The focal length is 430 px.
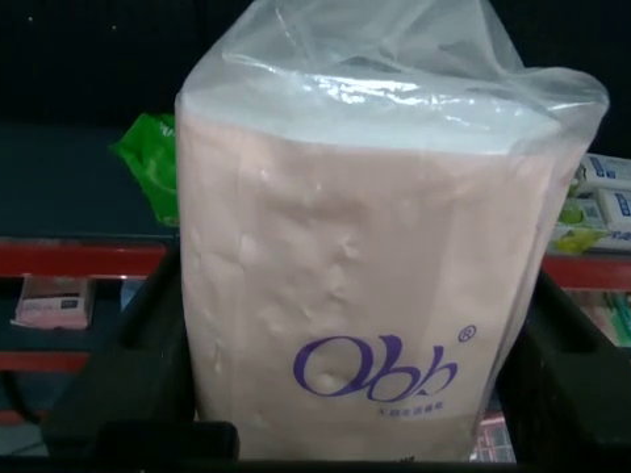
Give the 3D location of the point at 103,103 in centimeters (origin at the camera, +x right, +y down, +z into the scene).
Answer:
(-24.9, -15.6, 50.0)

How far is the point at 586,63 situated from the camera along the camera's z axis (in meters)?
0.63

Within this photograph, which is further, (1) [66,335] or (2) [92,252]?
(1) [66,335]

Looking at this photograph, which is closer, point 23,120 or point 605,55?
point 23,120

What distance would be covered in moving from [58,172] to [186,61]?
0.697 feet

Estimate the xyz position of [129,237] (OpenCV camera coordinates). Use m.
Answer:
(-0.178, 0.001, 0.410)

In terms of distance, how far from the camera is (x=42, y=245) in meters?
0.40

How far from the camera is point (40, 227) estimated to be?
403mm

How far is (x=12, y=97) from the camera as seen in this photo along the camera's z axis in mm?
501

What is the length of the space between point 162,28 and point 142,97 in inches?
4.16

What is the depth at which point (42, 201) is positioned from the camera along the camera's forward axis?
1.374ft

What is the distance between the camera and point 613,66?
64.2 cm

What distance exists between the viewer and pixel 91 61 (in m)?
0.53

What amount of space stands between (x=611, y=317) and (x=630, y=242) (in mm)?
509

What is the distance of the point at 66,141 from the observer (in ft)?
1.51

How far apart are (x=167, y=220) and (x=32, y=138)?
197 mm

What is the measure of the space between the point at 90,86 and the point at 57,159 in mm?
117

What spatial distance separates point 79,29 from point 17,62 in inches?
3.30

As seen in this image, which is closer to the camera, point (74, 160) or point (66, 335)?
point (74, 160)

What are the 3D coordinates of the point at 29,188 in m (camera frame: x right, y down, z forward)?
(-0.286, -0.048, 0.424)

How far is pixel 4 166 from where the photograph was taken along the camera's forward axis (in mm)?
434
